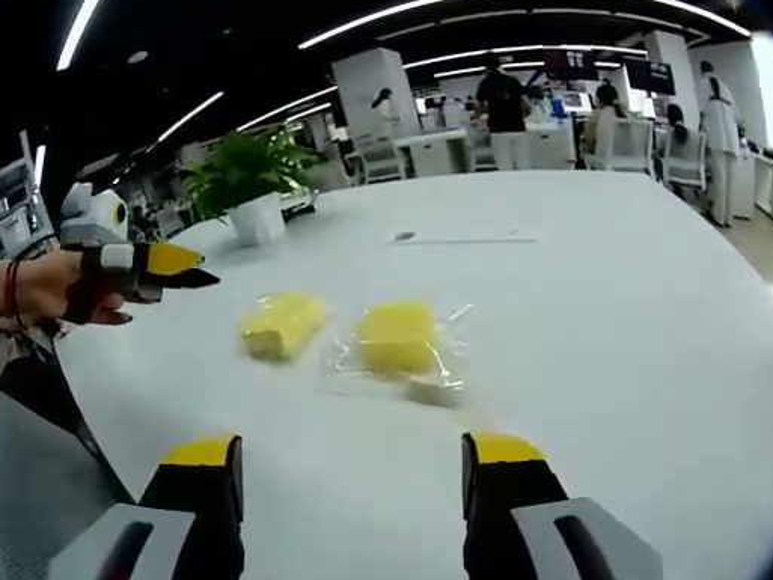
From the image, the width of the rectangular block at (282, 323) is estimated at 0.11 m.
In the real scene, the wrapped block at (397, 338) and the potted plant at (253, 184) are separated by 0.65 m, point to point.
